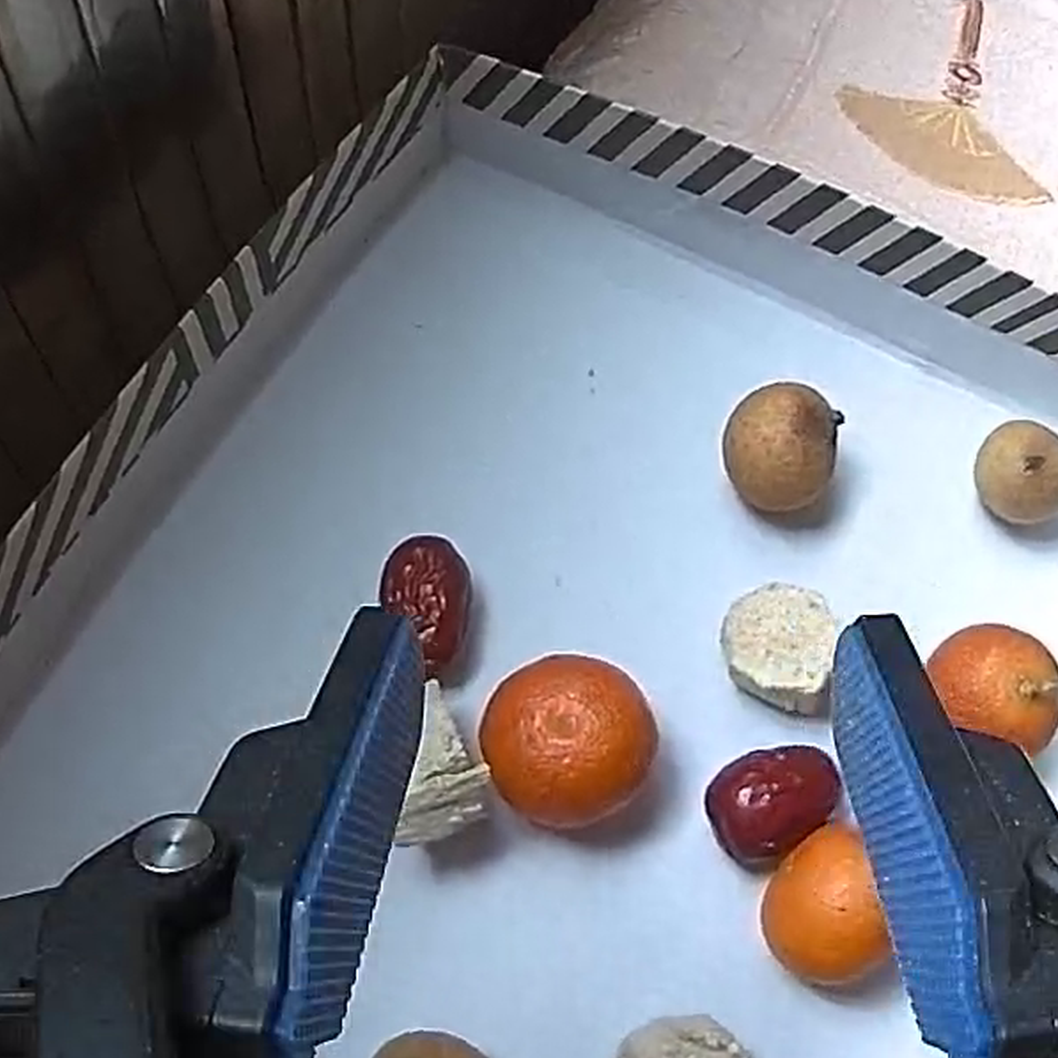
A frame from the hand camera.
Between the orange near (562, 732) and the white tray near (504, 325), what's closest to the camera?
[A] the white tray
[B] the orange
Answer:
B
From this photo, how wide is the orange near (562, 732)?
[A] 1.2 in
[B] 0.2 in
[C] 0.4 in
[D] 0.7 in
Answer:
A
